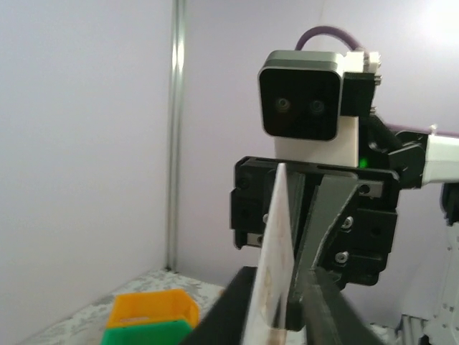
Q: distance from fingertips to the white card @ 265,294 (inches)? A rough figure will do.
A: 1 in in a straight line.
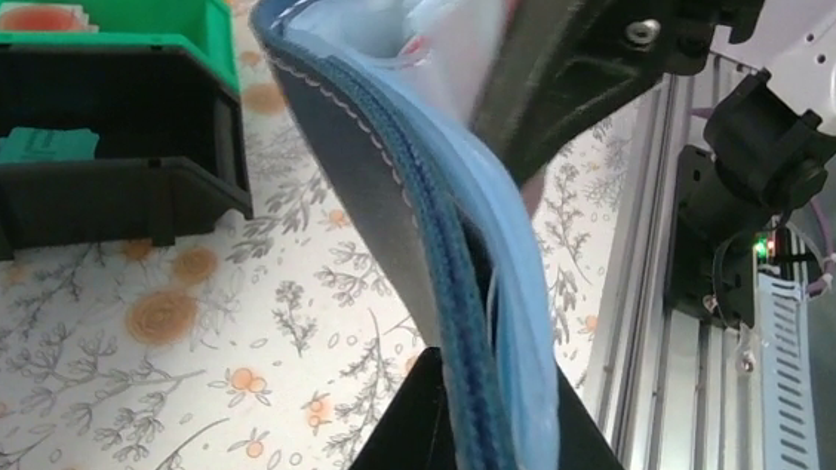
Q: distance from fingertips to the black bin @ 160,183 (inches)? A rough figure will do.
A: 13 in in a straight line.
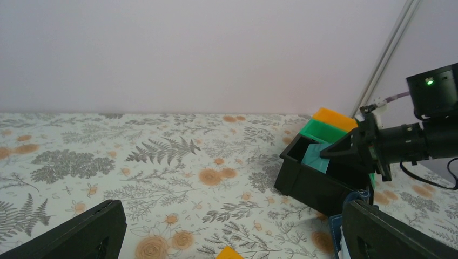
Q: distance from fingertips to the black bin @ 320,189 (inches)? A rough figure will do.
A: 14 in in a straight line.
